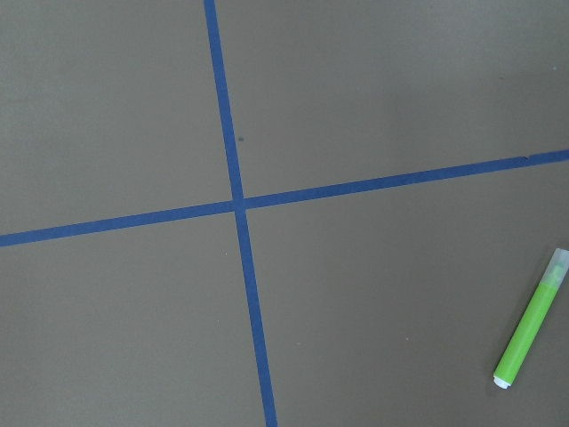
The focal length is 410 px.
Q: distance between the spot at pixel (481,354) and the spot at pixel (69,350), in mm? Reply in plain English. Around 367 mm, point to point.
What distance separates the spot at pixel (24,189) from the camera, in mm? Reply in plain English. It's 372 mm away.
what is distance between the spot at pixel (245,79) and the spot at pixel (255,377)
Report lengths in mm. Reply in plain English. Somewhere around 270 mm.
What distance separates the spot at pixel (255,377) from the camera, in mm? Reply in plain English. The spot at pixel (255,377) sits about 366 mm away.
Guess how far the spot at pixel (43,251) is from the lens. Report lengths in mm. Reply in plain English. Its depth is about 369 mm.
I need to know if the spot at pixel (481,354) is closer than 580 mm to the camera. yes
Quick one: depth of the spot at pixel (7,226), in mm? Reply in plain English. It's roughly 370 mm from the lens.
